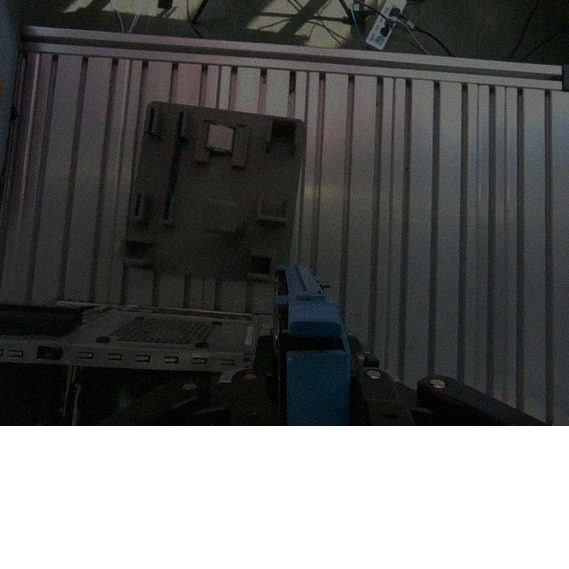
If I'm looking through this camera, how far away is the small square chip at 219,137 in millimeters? Roughly 449 mm.
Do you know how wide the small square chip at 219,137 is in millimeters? Around 31 mm across.
